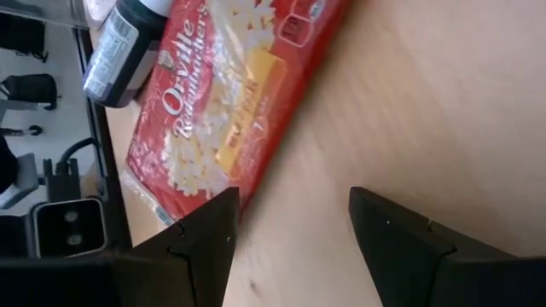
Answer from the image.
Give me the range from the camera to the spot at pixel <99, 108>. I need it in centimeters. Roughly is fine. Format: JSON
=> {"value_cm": 26}
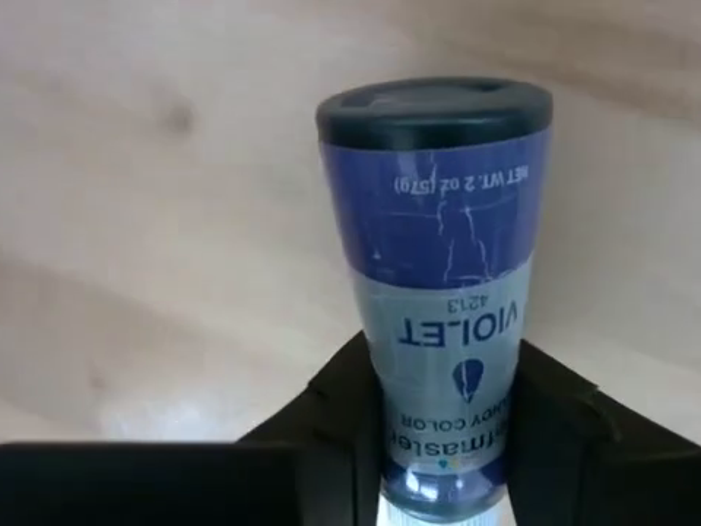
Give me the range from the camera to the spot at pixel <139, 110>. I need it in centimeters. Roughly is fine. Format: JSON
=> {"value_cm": 12}
